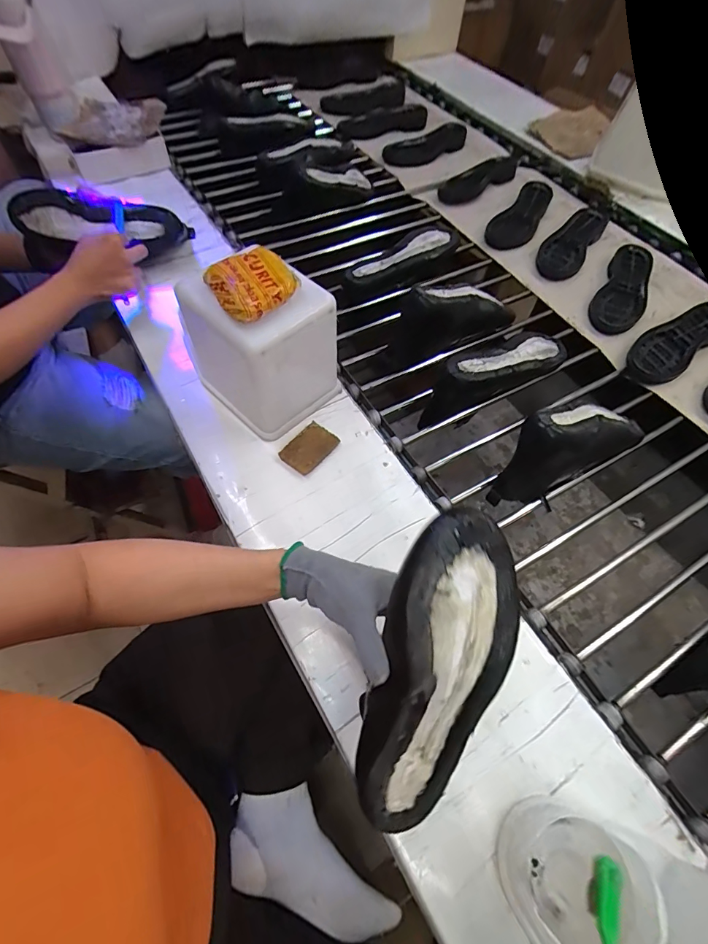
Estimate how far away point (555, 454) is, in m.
0.532
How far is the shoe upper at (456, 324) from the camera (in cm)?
70.1
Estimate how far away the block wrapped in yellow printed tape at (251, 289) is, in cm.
46.1
